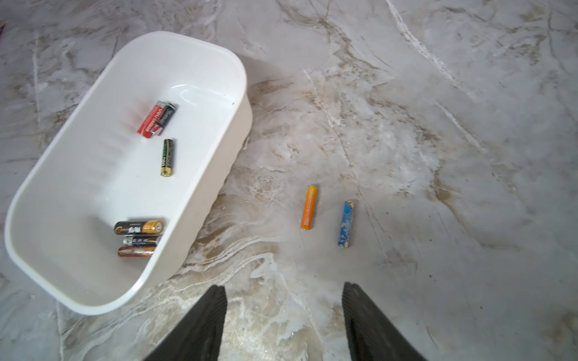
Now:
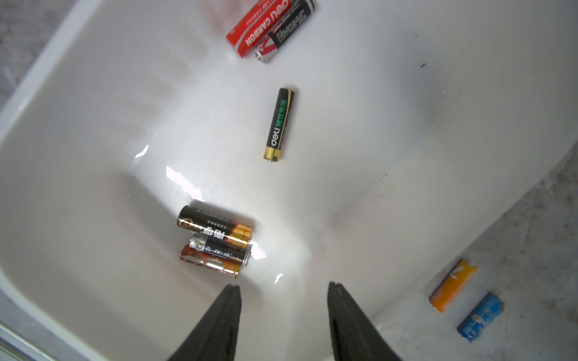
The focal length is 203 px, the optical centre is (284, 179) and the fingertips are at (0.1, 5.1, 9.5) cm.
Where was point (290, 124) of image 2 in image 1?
[173, 155]
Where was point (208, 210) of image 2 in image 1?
[135, 219]
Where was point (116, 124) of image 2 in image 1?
[84, 185]
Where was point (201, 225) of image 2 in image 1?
[126, 228]
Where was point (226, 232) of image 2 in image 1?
[141, 226]
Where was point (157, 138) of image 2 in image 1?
[109, 190]
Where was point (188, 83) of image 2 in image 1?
[122, 158]
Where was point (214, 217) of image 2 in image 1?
[136, 220]
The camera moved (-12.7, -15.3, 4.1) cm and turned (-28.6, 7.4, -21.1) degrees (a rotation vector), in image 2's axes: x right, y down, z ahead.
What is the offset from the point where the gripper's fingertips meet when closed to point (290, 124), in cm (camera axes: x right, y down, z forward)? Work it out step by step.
Same point in image 1: (173, 155)
Lens distortion: small
With the camera's turn undone = (173, 155) rotated by (28.6, -7.4, 21.1) degrees = (142, -39)
Shift in y = -39 - 124 = -163 px
Pixels from centre = -39 - 179 = -218 px
Depth = (focal length × move down - pixels from centre × move ahead) / shift = (203 × (-15.3) - (-218) × 4.1) / (-163) = (-3105.9 - (-893.8)) / (-163) = -2212.1 / (-163) = 13.6 cm
Right of the camera ≈ 0.4 cm
Down from the camera ≈ -3.4 cm
Offset = (right, down, depth) - fingertips = (0.4, -3.4, 13.6) - (0.1, 5.1, 9.5) = (0.3, -8.5, 4.1) cm
If I closed now, would that point be between the fingertips? no
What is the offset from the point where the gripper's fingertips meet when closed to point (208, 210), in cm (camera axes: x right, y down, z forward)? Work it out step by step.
Same point in image 1: (135, 219)
Lens distortion: small
With the camera's turn undone = (135, 219) rotated by (28.6, -7.4, 21.1) degrees = (86, 38)
Shift in y = 38 - 210 = -172 px
Pixels from centre = 38 - 179 = -141 px
Depth = (focal length × move down - pixels from centre × move ahead) / shift = (203 × (-15.3) - (-141) × 4.1) / (-172) = (-3105.9 - (-578.1)) / (-172) = -2527.8 / (-172) = 14.7 cm
Right of the camera = (x - centre x) × depth / focal length = (208 - 284) × 14.7 / 203 = -5.5 cm
Down from the camera = (y - centre y) × depth / focal length = (210 - 179) × 14.7 / 203 = 2.2 cm
Offset = (right, down, depth) - fingertips = (-5.5, 2.2, 14.7) - (0.1, 5.1, 9.5) = (-5.6, -2.9, 5.2) cm
If I closed now, would that point be between the fingertips? no
